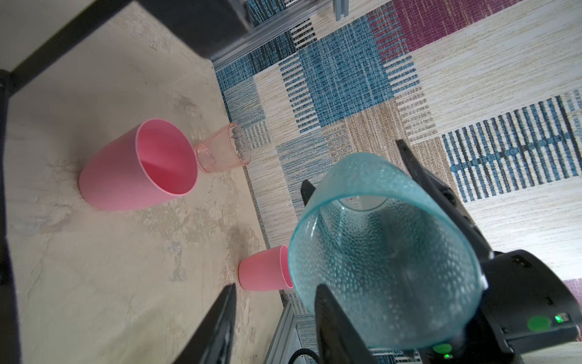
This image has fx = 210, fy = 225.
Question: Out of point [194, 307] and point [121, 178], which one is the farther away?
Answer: Point [194, 307]

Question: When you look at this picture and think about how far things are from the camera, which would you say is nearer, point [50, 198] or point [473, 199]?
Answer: Point [50, 198]

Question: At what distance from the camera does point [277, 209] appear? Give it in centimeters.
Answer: Approx. 64.3 cm

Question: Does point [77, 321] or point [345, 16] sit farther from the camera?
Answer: Point [345, 16]

